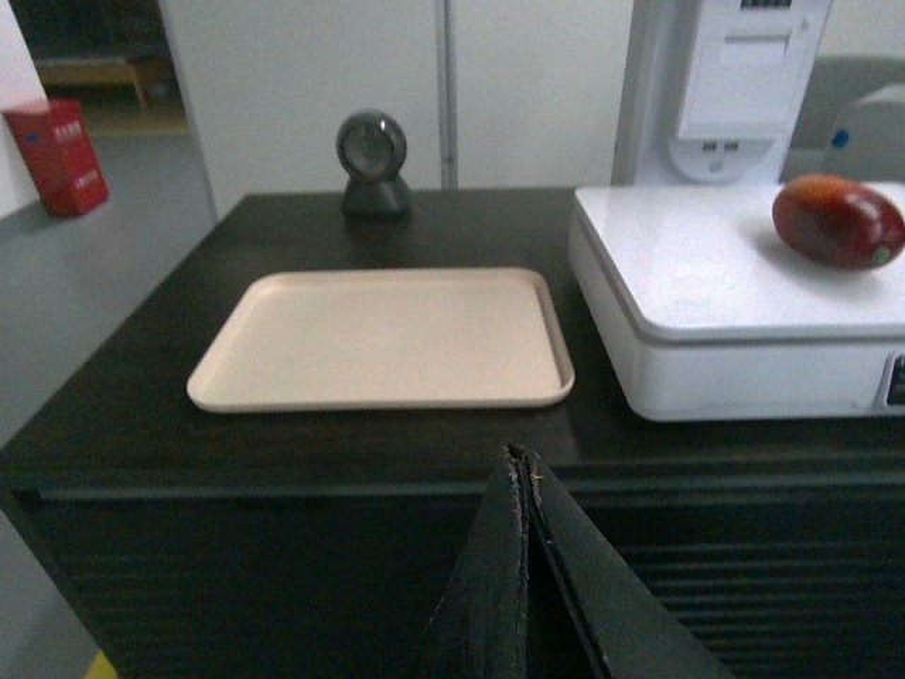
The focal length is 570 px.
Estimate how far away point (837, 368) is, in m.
0.37
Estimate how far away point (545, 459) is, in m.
0.39
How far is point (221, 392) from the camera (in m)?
0.45
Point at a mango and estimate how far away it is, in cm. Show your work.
Position in the image: (837, 221)
Edge pixels: (826, 264), (853, 181)
Apparent span = √((853 − 826)² + (264 − 181)²) = 87 px
Actual span ≈ 6.5 cm
Depth = focal length × actual span / apparent span = 570 × 6.5 / 87 = 42.6 cm
